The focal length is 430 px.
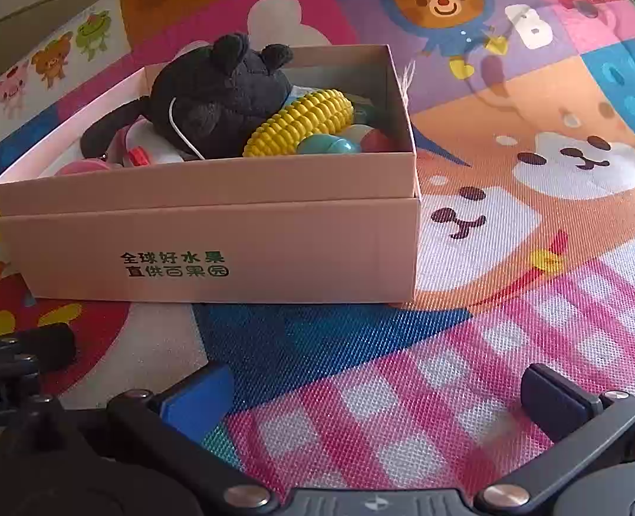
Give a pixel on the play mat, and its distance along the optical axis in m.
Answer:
[577, 312], 0.165 m

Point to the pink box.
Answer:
(206,243)

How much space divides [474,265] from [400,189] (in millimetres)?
70

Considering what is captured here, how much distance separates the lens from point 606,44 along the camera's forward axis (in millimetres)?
333

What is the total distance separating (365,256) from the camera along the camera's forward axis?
0.552 ft

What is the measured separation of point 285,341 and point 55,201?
11.8cm

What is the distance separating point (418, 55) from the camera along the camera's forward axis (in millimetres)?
344

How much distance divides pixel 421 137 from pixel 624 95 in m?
0.221

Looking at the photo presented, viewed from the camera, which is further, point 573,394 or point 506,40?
point 506,40

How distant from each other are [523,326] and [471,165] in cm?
15.2

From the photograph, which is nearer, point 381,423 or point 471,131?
point 381,423

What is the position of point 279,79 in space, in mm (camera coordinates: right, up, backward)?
(-25, 106, -247)

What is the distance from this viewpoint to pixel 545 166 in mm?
277

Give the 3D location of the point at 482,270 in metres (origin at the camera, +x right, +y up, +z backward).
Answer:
(0.077, -0.006, -0.195)

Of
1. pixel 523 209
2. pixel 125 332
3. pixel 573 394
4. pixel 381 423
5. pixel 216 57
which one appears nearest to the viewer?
pixel 573 394

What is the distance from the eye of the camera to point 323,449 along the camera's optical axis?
133 millimetres

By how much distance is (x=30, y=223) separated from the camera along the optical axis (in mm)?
174

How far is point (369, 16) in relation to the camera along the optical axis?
34.7cm

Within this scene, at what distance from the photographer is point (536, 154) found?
293mm

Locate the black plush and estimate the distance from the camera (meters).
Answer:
[219, 95], 0.215 meters
